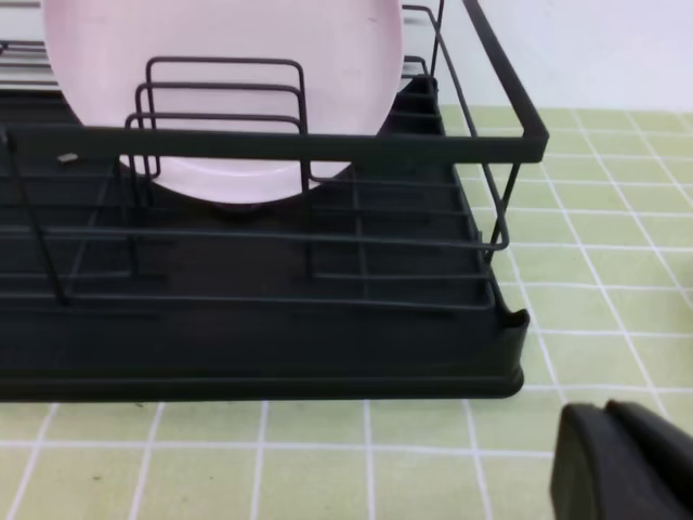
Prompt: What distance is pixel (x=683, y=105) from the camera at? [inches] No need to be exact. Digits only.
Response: 22

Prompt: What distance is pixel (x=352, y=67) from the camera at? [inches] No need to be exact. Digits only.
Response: 14

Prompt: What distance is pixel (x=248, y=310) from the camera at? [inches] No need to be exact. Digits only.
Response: 13

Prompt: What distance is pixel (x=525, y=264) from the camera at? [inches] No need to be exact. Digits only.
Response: 15

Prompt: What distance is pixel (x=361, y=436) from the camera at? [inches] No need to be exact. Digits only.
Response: 12

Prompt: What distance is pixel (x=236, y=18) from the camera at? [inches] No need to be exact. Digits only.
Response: 14

